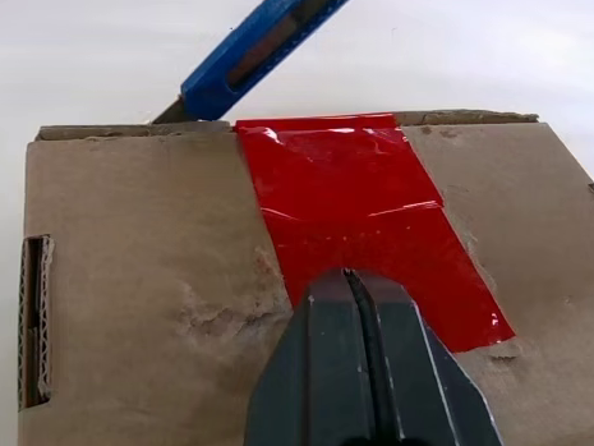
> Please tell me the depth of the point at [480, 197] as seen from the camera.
0.14 metres
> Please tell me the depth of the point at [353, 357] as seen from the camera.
0.07 metres
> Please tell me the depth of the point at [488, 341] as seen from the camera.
0.10 metres
